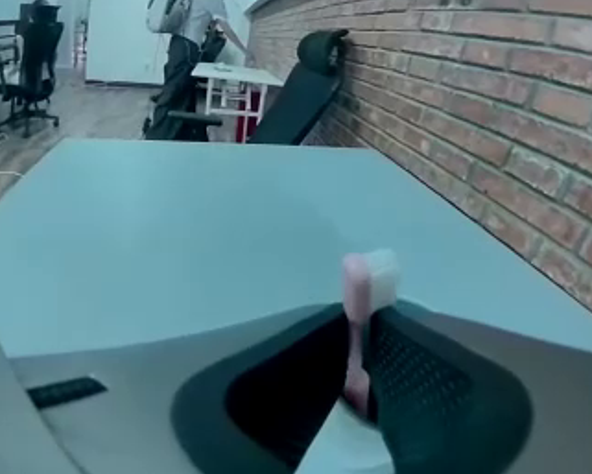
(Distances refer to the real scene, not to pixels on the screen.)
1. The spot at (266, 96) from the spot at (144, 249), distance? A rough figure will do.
1.64 m
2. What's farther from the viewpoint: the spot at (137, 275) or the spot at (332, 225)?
The spot at (332, 225), by depth.
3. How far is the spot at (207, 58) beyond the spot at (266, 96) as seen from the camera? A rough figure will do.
My estimate is 1.38 m.
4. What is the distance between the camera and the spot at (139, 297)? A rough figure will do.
It's roughly 0.29 m from the lens.
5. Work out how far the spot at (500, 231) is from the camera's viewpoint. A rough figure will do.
It's 0.40 m away.
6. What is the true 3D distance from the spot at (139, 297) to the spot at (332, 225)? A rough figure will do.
Straight line: 0.26 m.
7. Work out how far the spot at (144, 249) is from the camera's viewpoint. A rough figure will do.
Around 0.34 m.
